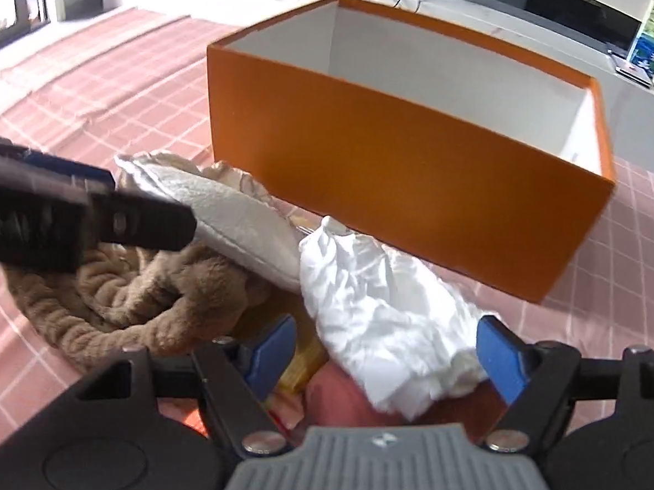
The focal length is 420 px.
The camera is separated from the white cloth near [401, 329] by 17.9 centimeters.
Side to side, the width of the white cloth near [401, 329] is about 10.8 centimeters.
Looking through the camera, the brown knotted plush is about 20.3 centimeters away.
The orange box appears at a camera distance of 24.0 centimeters.
